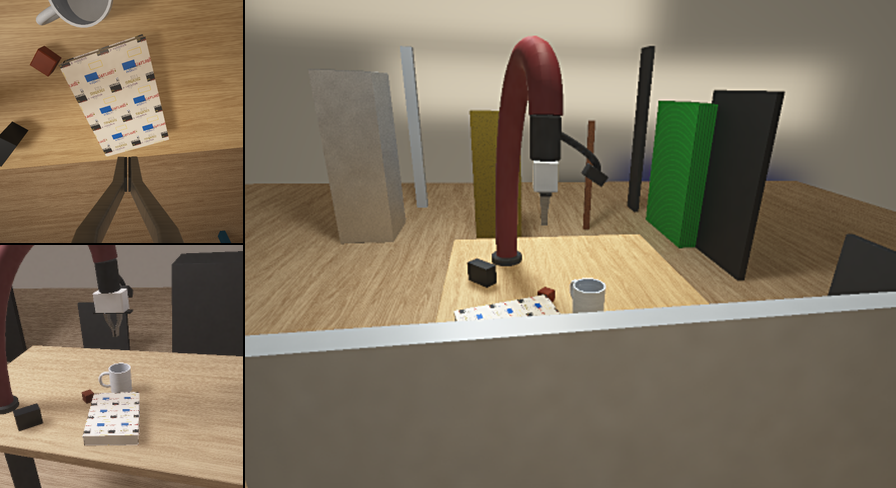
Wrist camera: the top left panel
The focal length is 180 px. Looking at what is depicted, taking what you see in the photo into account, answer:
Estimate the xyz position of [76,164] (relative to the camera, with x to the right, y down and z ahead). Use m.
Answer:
(-0.359, 0.345, 1.431)

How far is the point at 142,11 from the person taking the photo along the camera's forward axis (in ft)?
0.893

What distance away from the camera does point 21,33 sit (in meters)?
0.288

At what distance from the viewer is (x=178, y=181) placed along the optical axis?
5.215 ft

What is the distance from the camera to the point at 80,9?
268mm

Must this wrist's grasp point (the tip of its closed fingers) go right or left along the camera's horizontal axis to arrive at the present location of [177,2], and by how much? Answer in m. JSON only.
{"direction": "right", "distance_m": 0.083}

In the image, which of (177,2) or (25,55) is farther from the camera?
(25,55)

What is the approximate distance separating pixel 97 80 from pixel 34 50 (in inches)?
4.59

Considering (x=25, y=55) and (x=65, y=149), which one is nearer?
(x=25, y=55)

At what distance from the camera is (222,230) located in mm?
2114

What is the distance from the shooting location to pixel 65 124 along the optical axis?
15.01 inches

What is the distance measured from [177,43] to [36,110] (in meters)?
0.299

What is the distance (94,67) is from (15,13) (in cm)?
13.9

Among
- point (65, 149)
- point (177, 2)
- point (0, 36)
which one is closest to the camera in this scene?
point (177, 2)

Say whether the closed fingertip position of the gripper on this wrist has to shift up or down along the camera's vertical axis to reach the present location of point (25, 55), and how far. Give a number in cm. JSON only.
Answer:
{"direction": "up", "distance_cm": 14.0}

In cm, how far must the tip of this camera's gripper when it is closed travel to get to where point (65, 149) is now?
33.2

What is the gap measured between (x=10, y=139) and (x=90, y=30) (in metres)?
0.248

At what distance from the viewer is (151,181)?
1.573 metres

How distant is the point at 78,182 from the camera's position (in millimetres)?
1549

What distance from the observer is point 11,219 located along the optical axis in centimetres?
181.2

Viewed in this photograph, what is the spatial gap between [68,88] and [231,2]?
1.016 ft

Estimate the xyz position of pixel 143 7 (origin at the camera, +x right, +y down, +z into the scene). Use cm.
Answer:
(3.4, -17.7, 27.0)

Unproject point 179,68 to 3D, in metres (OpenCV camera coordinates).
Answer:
(0.108, -0.099, 0.321)

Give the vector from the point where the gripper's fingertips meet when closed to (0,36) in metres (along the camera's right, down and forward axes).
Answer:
(-0.197, -0.163, 0.173)

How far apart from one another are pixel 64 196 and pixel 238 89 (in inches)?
66.32

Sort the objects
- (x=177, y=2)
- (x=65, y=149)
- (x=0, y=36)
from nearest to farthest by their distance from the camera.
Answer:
1. (x=177, y=2)
2. (x=0, y=36)
3. (x=65, y=149)
